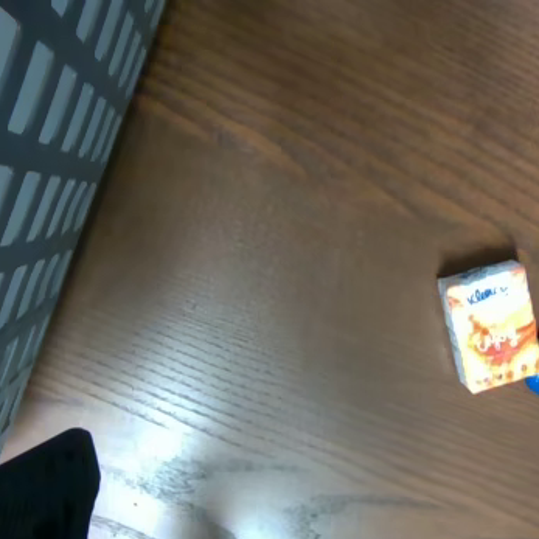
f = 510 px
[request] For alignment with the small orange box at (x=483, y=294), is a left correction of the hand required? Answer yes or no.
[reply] No
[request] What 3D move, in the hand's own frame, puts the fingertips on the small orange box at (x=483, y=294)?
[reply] Right: 0.092 m, down: 0.073 m and forward: 0.206 m
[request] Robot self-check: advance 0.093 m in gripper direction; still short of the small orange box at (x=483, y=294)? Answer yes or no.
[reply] Yes
